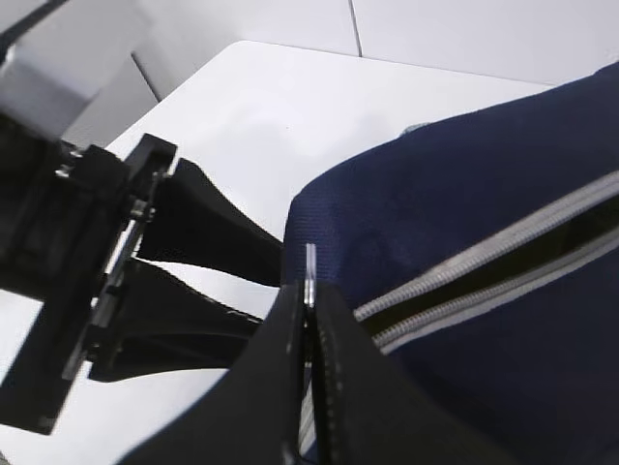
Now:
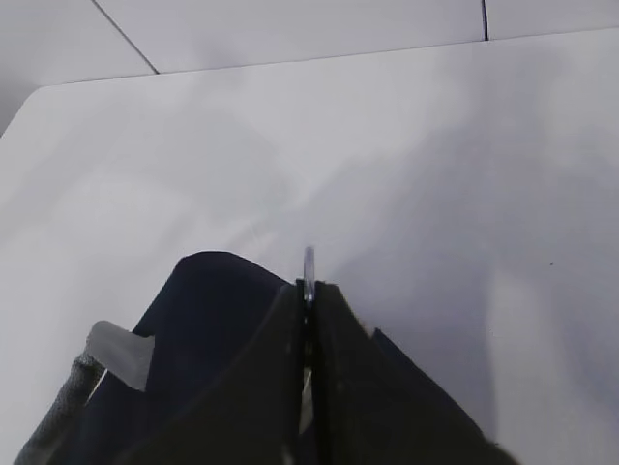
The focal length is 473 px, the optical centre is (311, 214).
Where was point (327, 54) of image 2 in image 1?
[544, 80]
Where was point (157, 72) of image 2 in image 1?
[363, 55]
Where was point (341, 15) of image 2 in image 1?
[581, 48]
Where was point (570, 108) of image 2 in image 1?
out of view
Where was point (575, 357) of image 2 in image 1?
out of view
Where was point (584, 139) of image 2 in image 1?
out of view
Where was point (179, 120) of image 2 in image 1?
[379, 99]
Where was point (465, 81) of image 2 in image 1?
out of view
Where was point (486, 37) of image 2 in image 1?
out of view
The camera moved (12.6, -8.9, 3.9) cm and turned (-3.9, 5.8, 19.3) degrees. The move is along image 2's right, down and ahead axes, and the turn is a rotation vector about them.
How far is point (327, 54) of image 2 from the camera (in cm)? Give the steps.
Same point in image 1: (544, 80)
Lens distortion: small
Without the rotation = (544, 80) rotated by (3.9, -5.8, -19.3) degrees = (432, -11)
Shift in x = 432 - 327 = 105 px
Pixels from centre = 432 - 311 = 121 px
Depth = (focal length * move right - pixels from centre * move ahead) / shift = (473 * 12.6 - 121 * 3.9) / 105 = (5959.8 - 471.9) / 105 = 5487.9 / 105 = 52.3 cm
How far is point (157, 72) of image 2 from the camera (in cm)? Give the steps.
Same point in image 1: (363, 55)
Lens distortion: small
Without the rotation = (363, 55) rotated by (3.9, -5.8, -19.3) degrees = (254, 18)
Shift in x = 254 - 157 = 97 px
Pixels from centre = 254 - 311 = -57 px
Depth = (focal length * move right - pixels from centre * move ahead) / shift = (473 * 12.6 - (-57) * 3.9) / 97 = (5959.8 - (-222.3)) / 97 = 6182.1 / 97 = 63.7 cm
